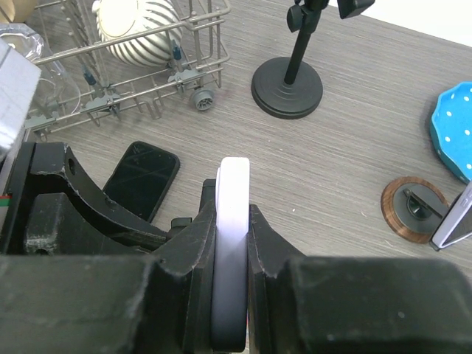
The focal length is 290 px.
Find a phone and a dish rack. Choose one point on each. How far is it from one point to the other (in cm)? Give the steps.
Phone: at (143, 176), depth ≈ 38.0 cm
Dish rack: at (123, 88), depth ≈ 42.7 cm
Offset in the image plane ≈ 13.9 cm
Depth offset = 42.7 - 38.0 = 4.7 cm
Total distance = √(offset in the image plane² + depth offset²) = √(13.9² + 4.7²) = 14.7 cm
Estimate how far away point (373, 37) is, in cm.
50.9
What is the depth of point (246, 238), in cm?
10.5
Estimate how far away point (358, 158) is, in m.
0.418
